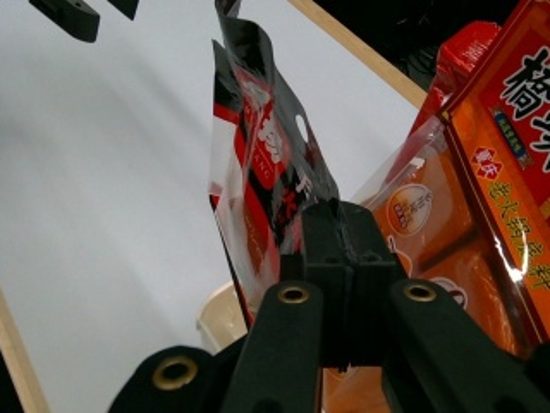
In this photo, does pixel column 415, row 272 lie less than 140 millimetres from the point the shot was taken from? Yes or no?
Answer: no
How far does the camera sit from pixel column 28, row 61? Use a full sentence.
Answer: The camera's distance to pixel column 28, row 61 comes out to 450 millimetres.
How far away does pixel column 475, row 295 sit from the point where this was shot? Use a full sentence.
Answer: The distance from the camera to pixel column 475, row 295 is 177 millimetres.
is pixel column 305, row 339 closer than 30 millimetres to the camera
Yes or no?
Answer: no
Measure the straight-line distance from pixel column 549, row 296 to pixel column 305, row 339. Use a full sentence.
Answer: The distance of pixel column 549, row 296 from pixel column 305, row 339 is about 149 millimetres.
